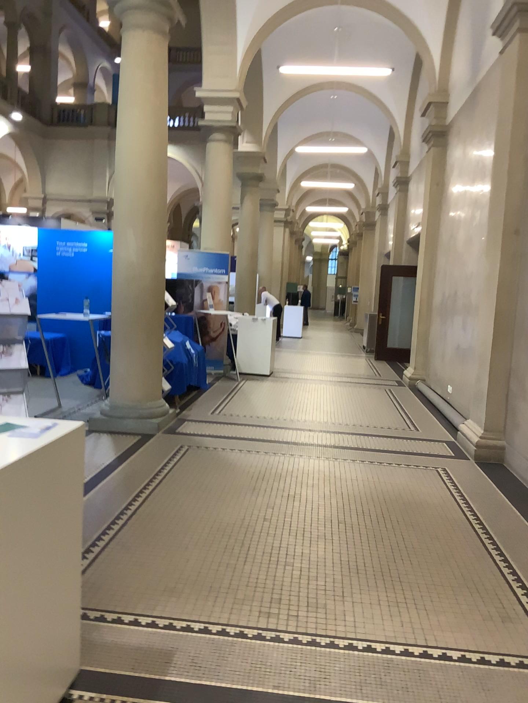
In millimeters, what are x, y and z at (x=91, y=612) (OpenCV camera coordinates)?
(-769, 1201, 2621)

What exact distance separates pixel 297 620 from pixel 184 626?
1.69ft

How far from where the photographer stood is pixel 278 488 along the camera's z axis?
174 inches

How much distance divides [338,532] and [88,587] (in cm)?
156

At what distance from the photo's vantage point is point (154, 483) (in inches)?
172

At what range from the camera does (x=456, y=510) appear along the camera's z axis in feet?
13.4

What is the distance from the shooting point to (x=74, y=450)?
2021mm

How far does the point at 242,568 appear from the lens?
3152 mm

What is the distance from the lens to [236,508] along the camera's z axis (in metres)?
4.01

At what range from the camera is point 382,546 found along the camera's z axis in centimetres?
350

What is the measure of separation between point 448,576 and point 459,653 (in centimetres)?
69

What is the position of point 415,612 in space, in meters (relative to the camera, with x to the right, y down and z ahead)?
(0.73, 1.29, 2.81)

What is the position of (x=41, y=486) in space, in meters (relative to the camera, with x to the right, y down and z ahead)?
(-0.69, 0.44, 1.83)

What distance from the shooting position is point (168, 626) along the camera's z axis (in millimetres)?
2574

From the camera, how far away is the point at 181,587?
2.91 m
